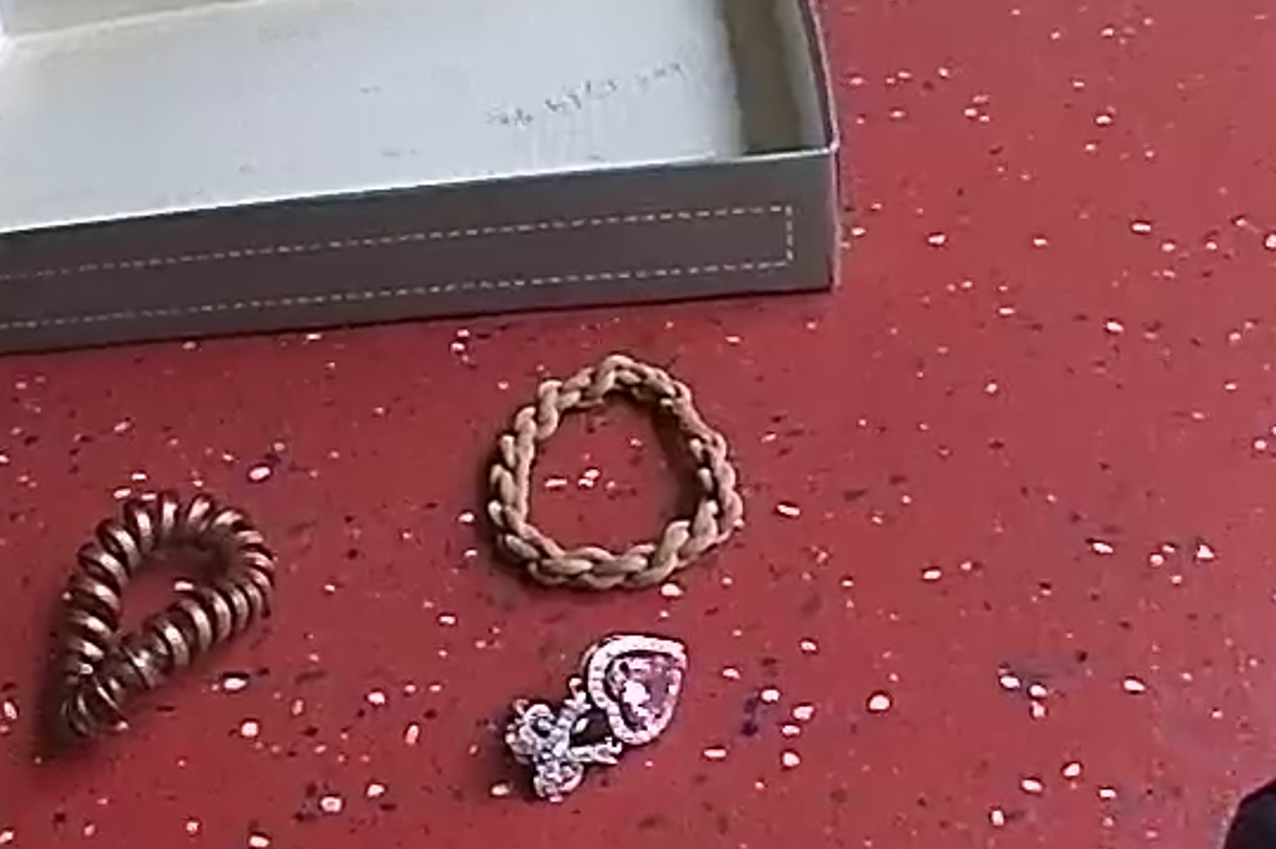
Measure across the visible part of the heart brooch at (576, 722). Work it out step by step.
Physical size ~ 3.4 cm
Opposite edges: (511, 763), (685, 656)
Size in the image = sqrt((685 - 511)**2 + (763 - 656)**2) = 204 px
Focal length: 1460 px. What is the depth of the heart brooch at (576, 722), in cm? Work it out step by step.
Distance from the camera = focal length * physical size / size in the image = 1460 * 3.4 / 204 = 24.3 cm
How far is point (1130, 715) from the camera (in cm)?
23.1
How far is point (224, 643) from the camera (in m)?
0.266
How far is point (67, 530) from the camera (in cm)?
29.6
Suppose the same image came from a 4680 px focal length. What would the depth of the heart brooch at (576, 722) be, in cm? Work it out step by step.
Distance from the camera = focal length * physical size / size in the image = 4680 * 3.4 / 204 = 78.0 cm
